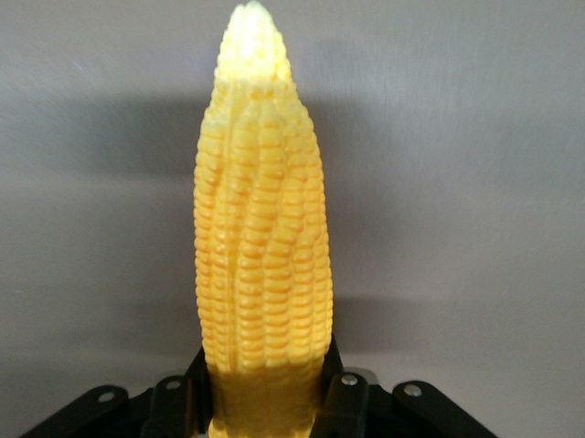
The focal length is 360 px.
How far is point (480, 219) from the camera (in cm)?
15.2
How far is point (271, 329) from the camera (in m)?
0.12
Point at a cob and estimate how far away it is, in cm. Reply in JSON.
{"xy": [265, 289], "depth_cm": 11.3}
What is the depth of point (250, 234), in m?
0.11
